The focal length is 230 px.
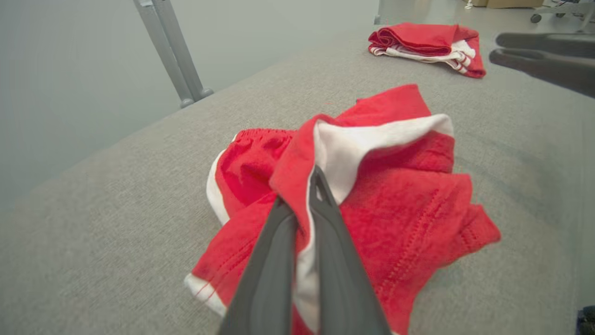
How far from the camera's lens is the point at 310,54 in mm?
453

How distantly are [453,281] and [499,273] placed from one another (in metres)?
0.038

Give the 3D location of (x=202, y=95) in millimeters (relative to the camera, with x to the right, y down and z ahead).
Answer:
(-272, -191, 659)

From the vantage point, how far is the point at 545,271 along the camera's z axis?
0.520 feet

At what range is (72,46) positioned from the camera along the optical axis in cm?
41.6

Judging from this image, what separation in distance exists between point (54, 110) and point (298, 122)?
52.4 cm

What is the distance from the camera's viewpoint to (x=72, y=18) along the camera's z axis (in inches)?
15.66

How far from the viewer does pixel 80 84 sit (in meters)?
0.450

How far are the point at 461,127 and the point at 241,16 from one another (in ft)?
2.074

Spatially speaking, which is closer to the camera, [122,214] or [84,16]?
[122,214]

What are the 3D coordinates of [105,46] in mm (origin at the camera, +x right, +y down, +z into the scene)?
(-397, -239, 453)

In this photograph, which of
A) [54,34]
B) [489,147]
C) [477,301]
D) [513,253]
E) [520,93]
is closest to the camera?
[477,301]

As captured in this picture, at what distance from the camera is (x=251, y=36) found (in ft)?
2.244

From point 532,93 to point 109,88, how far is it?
0.783 m

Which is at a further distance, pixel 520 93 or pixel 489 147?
pixel 520 93

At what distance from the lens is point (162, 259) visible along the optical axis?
0.169 m

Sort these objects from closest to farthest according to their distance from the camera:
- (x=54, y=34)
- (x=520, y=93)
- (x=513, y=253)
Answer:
(x=513, y=253)
(x=520, y=93)
(x=54, y=34)

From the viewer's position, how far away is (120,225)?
0.635 ft

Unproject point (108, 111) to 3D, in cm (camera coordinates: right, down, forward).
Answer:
(-43.2, -11.3, 50.9)

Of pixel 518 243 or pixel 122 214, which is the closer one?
pixel 518 243

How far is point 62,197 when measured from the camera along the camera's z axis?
0.230 meters

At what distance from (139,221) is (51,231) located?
3.50 inches

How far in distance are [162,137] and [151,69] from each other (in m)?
0.359
